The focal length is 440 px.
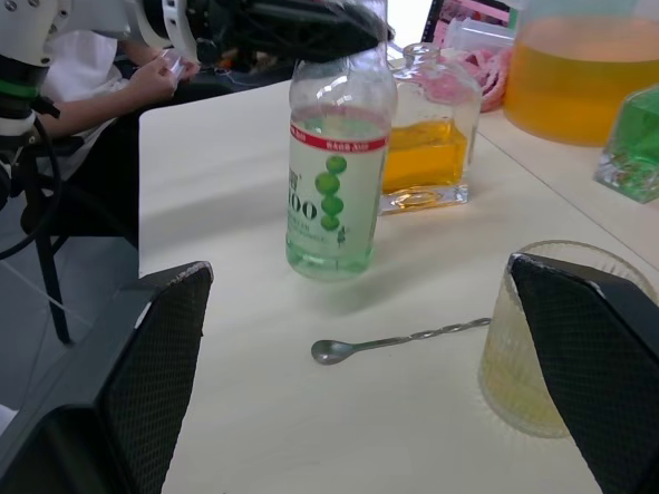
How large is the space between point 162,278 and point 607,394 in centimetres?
7.9

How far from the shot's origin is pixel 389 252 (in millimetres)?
376

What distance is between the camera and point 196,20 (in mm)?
252

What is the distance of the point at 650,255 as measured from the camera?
35.6cm

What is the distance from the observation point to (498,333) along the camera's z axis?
0.800 feet

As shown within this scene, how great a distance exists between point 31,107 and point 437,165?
1.054 ft

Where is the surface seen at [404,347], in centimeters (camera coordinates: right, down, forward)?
(5.1, 6.9, 30.4)

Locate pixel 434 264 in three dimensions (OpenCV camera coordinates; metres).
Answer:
(0.085, 0.014, 0.362)

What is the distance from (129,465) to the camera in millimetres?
62

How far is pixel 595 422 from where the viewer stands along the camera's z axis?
7.5cm

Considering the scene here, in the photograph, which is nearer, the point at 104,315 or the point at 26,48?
the point at 104,315

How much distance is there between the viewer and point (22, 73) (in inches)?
10.75

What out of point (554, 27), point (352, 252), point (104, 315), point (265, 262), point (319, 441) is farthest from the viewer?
point (554, 27)

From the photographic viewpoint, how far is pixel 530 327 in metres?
0.097

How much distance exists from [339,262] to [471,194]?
18.8cm

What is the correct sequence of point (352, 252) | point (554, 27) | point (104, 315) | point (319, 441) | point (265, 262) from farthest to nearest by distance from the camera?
point (554, 27)
point (265, 262)
point (352, 252)
point (319, 441)
point (104, 315)

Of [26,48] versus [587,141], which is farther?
[587,141]

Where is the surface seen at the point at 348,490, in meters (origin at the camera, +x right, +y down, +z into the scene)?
(0.010, 0.131, 0.238)

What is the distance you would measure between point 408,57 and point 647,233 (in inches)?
9.98

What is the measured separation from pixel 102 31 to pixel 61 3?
0.025 meters

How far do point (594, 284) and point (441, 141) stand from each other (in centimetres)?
32.0

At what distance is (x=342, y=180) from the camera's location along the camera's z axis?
27.0cm

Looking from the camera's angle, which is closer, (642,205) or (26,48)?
(26,48)
